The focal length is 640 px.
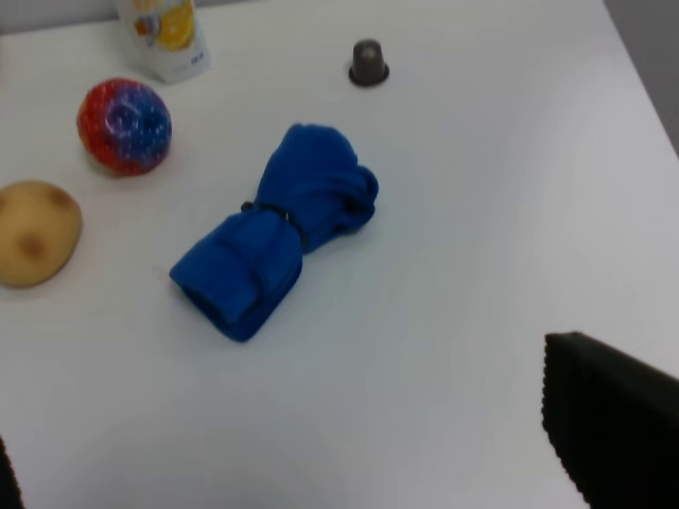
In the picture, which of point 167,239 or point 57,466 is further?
point 167,239

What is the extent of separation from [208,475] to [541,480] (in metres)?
0.19

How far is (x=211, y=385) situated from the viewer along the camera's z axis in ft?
1.30

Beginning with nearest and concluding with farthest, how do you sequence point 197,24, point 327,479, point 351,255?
point 327,479 → point 351,255 → point 197,24

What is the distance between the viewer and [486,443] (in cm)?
36.8

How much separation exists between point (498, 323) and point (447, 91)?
0.692 ft

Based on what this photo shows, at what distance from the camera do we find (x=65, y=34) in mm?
588

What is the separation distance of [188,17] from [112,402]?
0.31m

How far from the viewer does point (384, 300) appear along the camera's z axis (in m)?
0.42

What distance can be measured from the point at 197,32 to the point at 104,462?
345 mm

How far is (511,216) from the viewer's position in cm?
45.2

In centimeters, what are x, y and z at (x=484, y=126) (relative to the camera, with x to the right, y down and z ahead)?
(11.5, -10.2, 49.9)

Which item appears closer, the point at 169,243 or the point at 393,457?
the point at 393,457

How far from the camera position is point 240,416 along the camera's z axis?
15.15 inches

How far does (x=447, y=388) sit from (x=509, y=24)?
0.34 meters

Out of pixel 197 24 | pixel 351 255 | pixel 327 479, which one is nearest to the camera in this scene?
pixel 327 479

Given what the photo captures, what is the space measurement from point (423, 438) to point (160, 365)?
16.9 centimetres

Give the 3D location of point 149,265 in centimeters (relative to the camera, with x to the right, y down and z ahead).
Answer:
(-13.1, 0.6, 44.7)

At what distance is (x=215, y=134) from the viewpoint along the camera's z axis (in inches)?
20.12

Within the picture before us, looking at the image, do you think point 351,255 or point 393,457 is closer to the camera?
point 393,457

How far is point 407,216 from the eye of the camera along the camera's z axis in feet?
1.50

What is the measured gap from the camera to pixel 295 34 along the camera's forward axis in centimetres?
57.1

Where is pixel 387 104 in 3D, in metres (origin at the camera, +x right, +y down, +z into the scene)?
(0.041, -0.124, 0.518)
